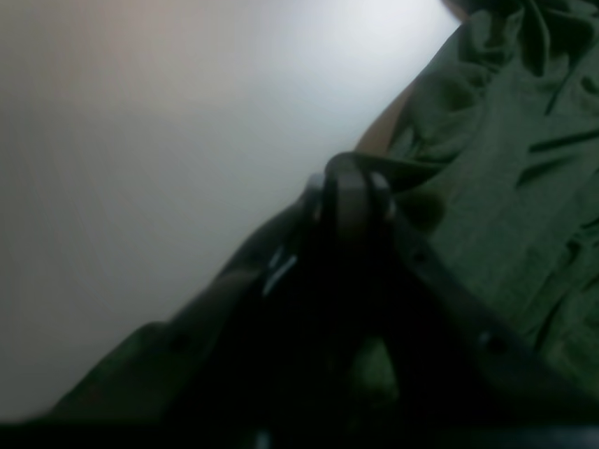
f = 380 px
camera depth of the point at column 24, row 302 (mm) ... 147
distance between the point at column 31, row 367 and the point at column 567, row 81 (mm) ... 335
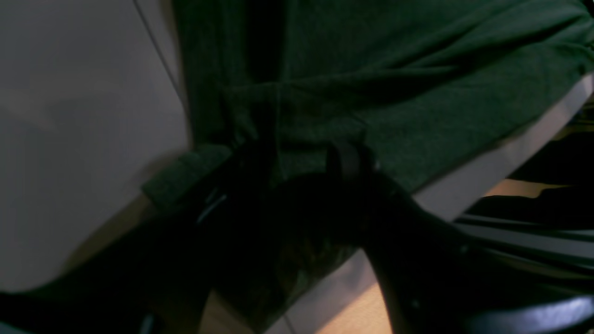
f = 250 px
camera depth of the point at column 364, row 119 (mm) ... 124
distance between the point at column 178, row 33 and the point at column 215, row 119 (mm) ... 37
